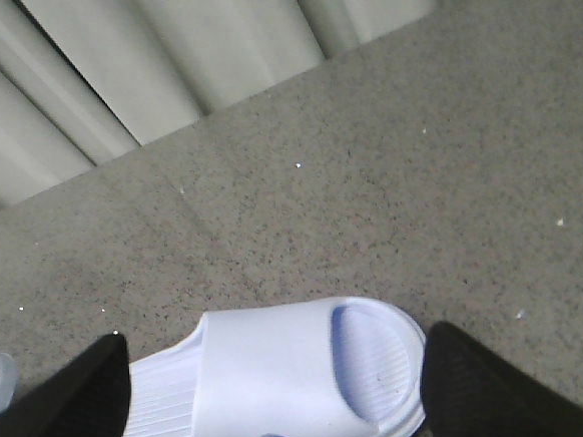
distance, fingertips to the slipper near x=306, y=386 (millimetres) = 151
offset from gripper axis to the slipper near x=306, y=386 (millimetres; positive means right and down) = [16, 97]
